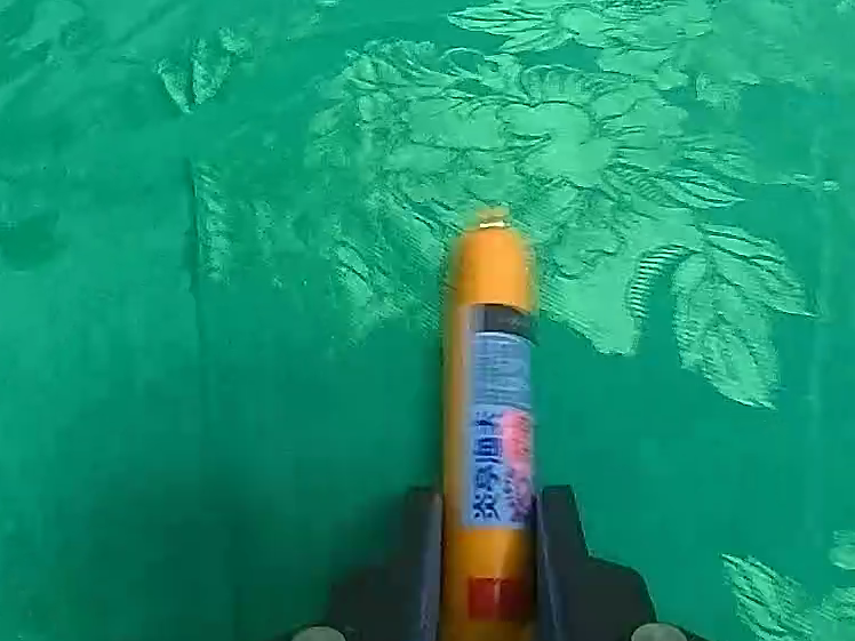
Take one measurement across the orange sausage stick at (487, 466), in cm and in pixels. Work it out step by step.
Real span: about 1.5 cm
Opposite edges: (443, 466), (532, 467)
Apparent span = sqrt((532 - 443)^2 + (467 - 466)^2) = 89 px
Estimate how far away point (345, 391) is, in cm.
14.1
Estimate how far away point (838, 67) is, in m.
0.191
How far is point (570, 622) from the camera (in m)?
0.084
